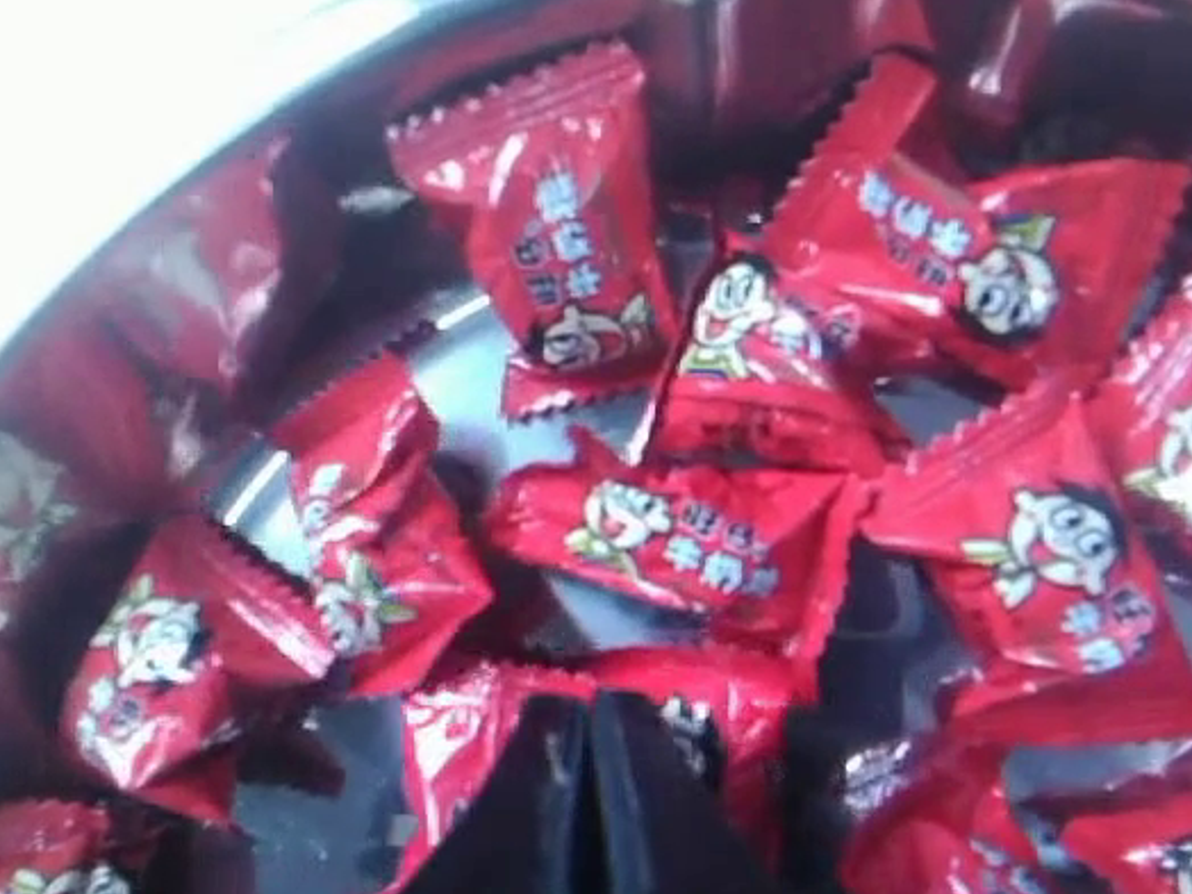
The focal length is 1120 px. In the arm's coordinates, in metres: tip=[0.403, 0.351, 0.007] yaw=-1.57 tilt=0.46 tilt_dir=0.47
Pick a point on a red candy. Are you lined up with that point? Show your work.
Red candy: pixel (701, 699)
Spot straight below the gripper: (605, 759)
Error right in the image: about 0.011 m
Error up in the image: about 0.007 m
Image right, in the arm's axes = (cos(yaw), sin(yaw)) = (cos(-1.57), sin(-1.57)) = (0.001, -1.000)
Image up, in the arm's axes = (-sin(yaw), cos(yaw)) = (1.000, 0.001)
Move = error right * image right + error up * image up = 0.011 * (0.001, -1.000) + 0.007 * (1.000, 0.001) = (0.007, -0.011) m
New position = tip + move = (0.403, 0.351) + (0.007, -0.011) = (0.410, 0.340) m
Length of the move = sqrt(0.007^2 + (-0.011)^2) = 0.013 m
Lined up (within 0.02 m)? 0.013 < 0.02, so yes
